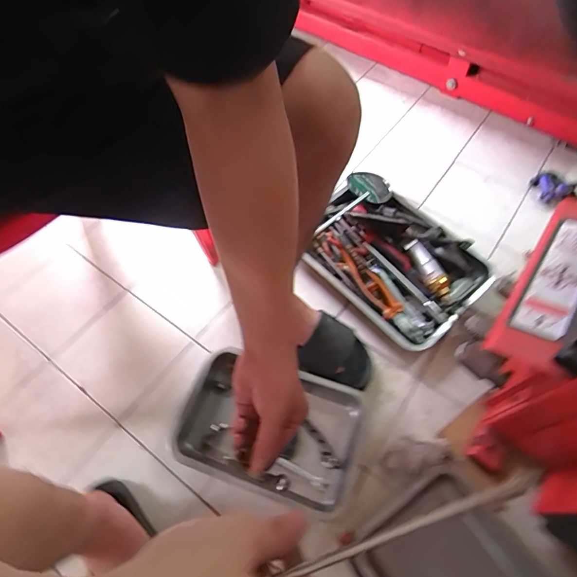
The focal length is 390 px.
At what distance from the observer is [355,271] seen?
2.653 ft

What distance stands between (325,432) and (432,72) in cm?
114.1

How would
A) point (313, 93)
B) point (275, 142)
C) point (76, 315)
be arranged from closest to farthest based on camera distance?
point (275, 142) → point (313, 93) → point (76, 315)

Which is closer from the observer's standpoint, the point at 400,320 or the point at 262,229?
the point at 262,229

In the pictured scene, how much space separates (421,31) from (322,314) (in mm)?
934

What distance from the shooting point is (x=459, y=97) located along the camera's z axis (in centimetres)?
120.1

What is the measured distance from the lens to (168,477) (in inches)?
26.03

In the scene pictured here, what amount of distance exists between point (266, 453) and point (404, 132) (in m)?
1.178

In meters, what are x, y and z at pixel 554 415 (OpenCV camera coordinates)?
(0.368, 0.176, 0.537)

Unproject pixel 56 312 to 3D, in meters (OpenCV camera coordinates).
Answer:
(-0.492, 0.051, 0.823)

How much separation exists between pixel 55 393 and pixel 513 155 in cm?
126.5

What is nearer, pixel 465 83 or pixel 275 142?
pixel 275 142

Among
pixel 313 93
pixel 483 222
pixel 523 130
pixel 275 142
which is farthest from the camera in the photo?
pixel 523 130

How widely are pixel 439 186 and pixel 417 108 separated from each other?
31.9 cm

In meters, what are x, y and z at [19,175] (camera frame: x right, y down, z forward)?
(-0.269, -0.113, 0.389)

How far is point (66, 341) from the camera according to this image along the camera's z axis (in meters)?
0.793

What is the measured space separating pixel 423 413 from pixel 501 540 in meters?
0.216

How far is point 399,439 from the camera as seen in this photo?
0.668 meters

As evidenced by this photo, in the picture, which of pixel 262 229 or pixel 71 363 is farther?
pixel 71 363

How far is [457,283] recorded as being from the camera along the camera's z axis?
882 millimetres

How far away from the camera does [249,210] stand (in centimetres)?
32.8

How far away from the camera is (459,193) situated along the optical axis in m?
1.048

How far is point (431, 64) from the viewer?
121.1 centimetres
